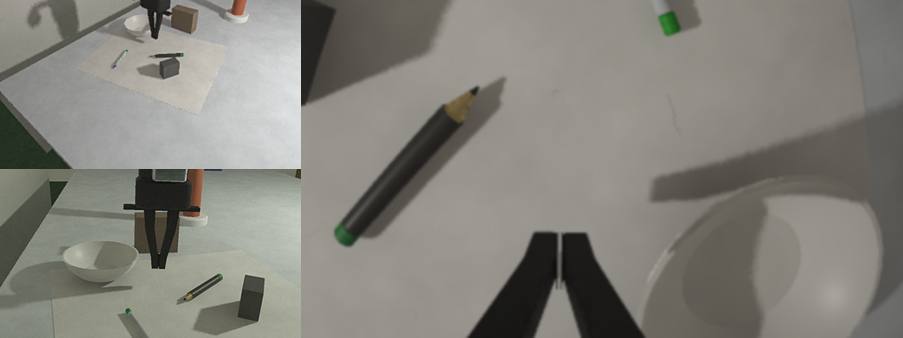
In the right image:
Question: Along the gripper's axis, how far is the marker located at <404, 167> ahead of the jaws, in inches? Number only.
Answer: 0.7

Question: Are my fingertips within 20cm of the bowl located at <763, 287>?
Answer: yes

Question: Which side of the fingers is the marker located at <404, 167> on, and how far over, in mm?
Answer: 69 left

